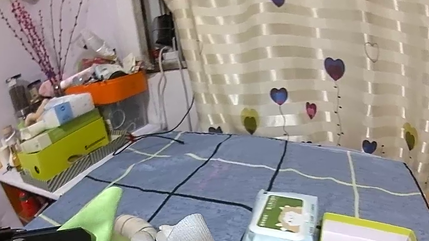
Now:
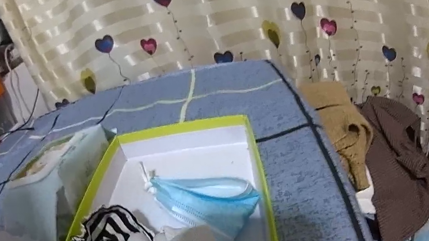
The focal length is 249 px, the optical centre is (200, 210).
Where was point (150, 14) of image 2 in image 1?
[320, 81]
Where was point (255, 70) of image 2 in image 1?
[400, 175]
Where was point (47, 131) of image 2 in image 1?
[208, 156]
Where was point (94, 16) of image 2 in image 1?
[275, 65]
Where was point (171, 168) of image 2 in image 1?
out of view
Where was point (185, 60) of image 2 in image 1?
[335, 134]
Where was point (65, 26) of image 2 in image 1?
[240, 58]
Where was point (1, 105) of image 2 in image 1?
[139, 101]
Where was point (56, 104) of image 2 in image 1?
[210, 129]
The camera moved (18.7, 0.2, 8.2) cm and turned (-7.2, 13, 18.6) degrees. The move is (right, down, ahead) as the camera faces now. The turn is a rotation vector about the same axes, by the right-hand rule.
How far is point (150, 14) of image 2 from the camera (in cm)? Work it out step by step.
In image 1: (320, 81)
Lens distortion: too large to triangulate
Depth: about 46.5 cm
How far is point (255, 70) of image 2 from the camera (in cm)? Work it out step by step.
In image 1: (400, 175)
Lens distortion: too large to triangulate
Depth: about 41.7 cm
